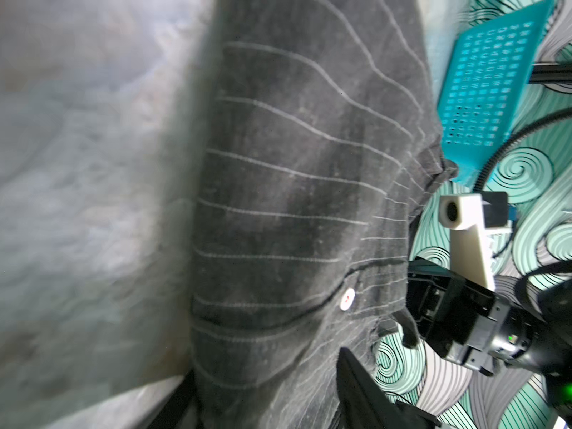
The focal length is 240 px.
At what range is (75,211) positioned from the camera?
4.2 centimetres

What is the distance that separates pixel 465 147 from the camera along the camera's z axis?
42.6 cm

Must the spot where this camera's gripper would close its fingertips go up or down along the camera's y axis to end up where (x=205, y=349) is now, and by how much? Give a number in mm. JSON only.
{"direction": "up", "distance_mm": 18}

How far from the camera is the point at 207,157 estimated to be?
0.187ft

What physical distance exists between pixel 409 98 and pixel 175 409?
0.374 feet

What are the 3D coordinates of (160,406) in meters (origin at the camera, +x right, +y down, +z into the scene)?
(-0.038, 0.054, 0.070)

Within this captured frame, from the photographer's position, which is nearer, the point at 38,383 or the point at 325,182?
the point at 38,383

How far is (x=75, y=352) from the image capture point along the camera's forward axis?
0.048 meters

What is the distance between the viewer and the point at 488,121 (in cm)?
40.1

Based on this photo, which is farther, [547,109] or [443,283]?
[547,109]

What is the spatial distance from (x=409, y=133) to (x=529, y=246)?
77.7 centimetres

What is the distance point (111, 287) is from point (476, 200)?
0.957 feet

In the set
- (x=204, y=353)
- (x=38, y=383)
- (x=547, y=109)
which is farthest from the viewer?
(x=547, y=109)

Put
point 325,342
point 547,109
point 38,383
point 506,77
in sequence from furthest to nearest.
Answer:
point 547,109
point 506,77
point 325,342
point 38,383

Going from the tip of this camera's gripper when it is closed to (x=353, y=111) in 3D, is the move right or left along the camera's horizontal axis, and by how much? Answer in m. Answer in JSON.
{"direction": "right", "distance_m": 0.024}

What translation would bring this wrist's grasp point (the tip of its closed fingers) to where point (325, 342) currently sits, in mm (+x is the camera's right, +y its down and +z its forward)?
(24, 6, 24)

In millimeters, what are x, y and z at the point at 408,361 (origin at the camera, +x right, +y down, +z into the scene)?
(372, 420, 740)

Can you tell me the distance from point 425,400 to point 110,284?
94.4 centimetres

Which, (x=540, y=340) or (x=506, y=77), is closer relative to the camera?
(x=540, y=340)

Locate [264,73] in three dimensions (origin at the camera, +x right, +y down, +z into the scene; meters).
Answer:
(-0.005, -0.028, 0.052)

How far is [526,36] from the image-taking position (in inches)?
14.90

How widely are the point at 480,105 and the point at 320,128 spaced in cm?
48.8

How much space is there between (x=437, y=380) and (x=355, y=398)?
850 mm

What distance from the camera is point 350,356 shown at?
0.278 ft

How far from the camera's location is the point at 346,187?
0.245 feet

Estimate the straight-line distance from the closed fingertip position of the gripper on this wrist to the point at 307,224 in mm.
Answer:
55

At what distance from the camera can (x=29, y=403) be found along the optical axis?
0.141ft
